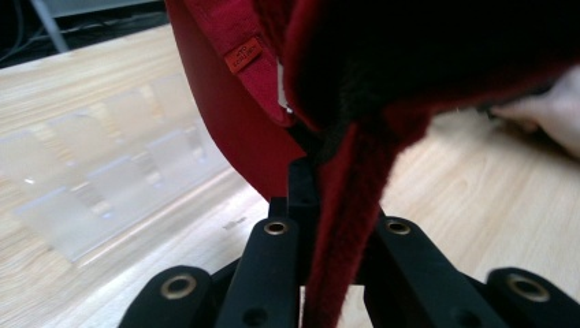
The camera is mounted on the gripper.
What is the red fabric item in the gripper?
A red cap
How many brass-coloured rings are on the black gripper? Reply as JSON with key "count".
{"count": 4}
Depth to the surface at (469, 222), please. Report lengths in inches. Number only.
12.5
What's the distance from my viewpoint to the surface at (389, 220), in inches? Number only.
3.2
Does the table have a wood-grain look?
Yes, the table has a light wood-grain look.
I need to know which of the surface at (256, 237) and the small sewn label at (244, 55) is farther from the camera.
small sewn label at (244, 55)
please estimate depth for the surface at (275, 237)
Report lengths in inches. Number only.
2.9
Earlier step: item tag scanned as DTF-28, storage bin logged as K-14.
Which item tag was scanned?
The scanned item tag was DTF-28.
